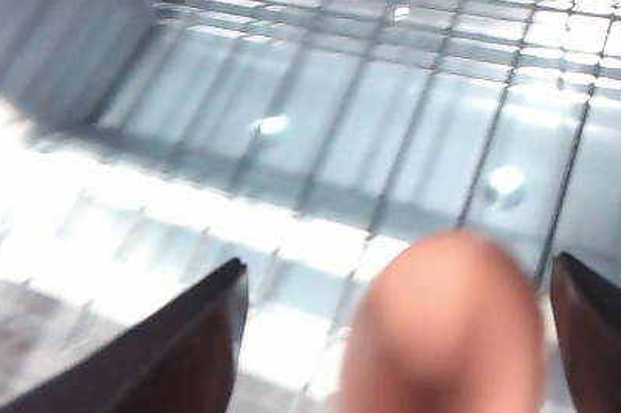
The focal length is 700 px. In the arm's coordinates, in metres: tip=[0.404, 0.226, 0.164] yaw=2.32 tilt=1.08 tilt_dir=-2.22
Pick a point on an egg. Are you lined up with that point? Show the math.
Egg: pixel (442, 370)
Spot straight below the gripper: (425, 313)
Offset right in the image ≈ 0.003 m
Offset up in the image ≈ -0.013 m
Image right, in the arm's axes = (cos(yaw), sin(yaw)) = (cos(2.32), sin(2.32)) = (-0.681, 0.732)
Image up, in the arm's axes = (-sin(yaw), cos(yaw)) = (-0.732, -0.681)
Move = offset right × image right + offset up × image up = 0.003 × (-0.681, 0.732) + (-0.013) × (-0.732, -0.681) = (0.007, 0.011) m
Target = tip + move = (0.404, 0.226) + (0.007, 0.011) = (0.411, 0.237) m
Distance to move = √(0.007² + 0.011²) = 0.013 m
Lined up (within 0.02 m)? 0.013 < 0.02, so yes
